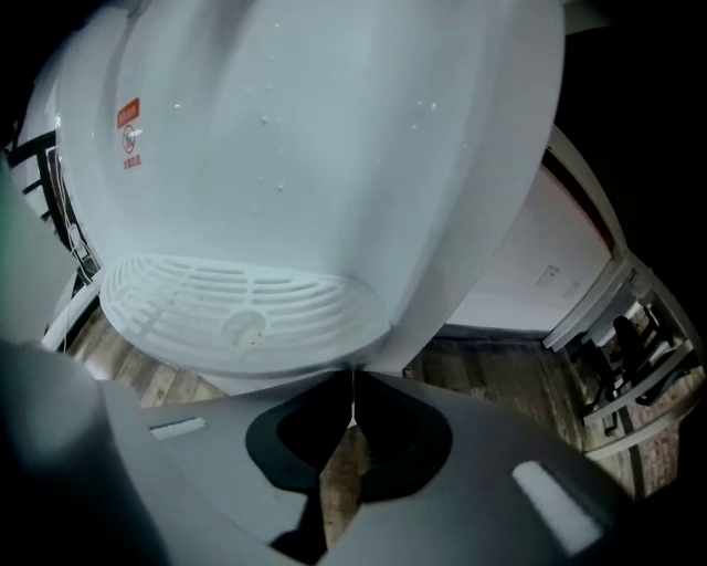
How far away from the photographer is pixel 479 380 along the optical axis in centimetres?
50.7

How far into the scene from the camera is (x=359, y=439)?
35.4 centimetres

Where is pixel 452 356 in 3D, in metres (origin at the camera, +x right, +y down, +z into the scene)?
(0.380, 0.283, 0.574)

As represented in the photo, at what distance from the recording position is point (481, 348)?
2.017 ft

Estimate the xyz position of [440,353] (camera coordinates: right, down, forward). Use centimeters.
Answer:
(32.6, 26.4, 57.7)

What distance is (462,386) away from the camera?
1.602 feet

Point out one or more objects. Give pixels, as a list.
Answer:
- drip tray (232,310)

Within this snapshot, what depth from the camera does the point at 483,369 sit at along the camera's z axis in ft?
1.779

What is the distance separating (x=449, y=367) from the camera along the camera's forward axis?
539 mm

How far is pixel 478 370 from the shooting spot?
1.766ft

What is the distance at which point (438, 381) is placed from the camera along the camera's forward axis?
49.2cm
